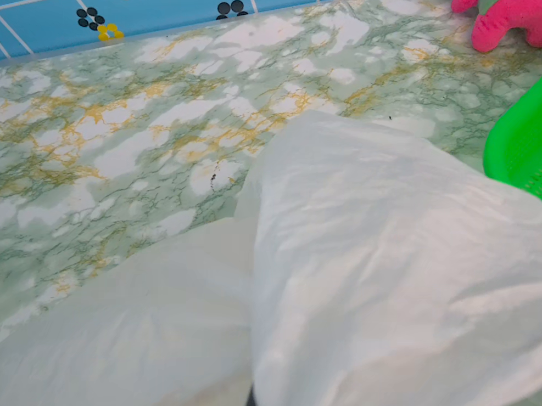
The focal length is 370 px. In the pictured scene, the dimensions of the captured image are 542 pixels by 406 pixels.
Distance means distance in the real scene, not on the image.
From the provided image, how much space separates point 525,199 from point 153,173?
0.388 metres

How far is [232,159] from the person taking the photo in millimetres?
430

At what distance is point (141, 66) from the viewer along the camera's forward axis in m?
0.505

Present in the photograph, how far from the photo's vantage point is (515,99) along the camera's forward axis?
0.435m

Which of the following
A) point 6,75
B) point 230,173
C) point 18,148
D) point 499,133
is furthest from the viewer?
point 6,75

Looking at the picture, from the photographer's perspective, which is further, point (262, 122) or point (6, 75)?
point (6, 75)

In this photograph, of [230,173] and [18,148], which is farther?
[18,148]

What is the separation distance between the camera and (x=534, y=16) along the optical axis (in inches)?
16.57

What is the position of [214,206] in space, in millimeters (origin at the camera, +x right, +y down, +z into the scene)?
(-60, 0, 407)

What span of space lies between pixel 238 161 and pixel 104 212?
0.513 ft

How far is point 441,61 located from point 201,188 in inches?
13.62

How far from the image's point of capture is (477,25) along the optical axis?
450 mm

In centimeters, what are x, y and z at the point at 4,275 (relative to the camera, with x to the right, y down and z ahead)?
(-27.0, 6.6, 39.4)

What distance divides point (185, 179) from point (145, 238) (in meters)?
0.074

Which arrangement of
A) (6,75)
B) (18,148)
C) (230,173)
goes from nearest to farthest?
(230,173), (18,148), (6,75)

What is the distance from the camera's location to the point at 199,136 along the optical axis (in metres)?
0.447

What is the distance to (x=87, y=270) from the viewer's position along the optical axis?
38.8 centimetres

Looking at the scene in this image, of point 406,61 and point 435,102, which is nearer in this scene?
point 435,102

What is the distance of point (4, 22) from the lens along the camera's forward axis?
0.511 metres

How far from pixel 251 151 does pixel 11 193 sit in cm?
28.2

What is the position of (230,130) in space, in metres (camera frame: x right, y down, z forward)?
(-0.047, -0.086, 0.447)

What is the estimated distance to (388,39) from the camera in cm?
49.2

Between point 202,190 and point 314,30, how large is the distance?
0.275 m
